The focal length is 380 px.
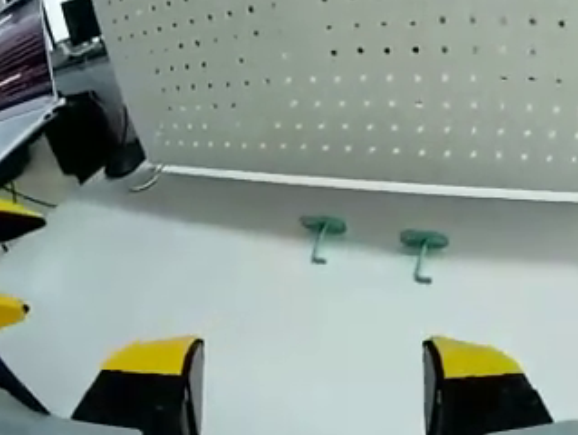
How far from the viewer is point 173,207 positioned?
466 millimetres

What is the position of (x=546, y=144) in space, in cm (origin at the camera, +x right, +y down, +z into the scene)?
(23.7, -6.0, 29.2)

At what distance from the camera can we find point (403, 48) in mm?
296

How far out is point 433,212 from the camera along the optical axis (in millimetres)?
356

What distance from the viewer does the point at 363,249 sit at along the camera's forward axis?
34.3 cm

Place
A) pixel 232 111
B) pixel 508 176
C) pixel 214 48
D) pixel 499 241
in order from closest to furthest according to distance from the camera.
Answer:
pixel 499 241
pixel 508 176
pixel 214 48
pixel 232 111

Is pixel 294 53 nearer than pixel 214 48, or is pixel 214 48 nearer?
pixel 294 53

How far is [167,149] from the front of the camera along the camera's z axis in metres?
0.516

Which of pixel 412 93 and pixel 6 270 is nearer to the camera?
pixel 412 93

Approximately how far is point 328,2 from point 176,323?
1.020 ft

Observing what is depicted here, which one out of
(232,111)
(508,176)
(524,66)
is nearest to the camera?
(524,66)

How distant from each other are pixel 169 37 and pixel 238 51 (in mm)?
95

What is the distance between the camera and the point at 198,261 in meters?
0.378

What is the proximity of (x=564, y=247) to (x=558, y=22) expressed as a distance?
193mm

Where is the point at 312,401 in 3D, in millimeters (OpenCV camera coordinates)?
(15, 126, 240)

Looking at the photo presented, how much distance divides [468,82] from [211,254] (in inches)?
11.54

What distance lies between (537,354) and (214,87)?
405 millimetres

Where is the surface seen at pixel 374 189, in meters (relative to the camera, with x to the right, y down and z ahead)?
(0.092, -0.029, 0.408)

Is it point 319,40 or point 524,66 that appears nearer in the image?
point 524,66

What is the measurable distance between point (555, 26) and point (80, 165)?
2.878 metres

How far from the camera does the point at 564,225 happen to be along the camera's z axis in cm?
29.4

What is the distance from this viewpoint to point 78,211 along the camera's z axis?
1.679 ft

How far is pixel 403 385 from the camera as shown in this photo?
0.766ft
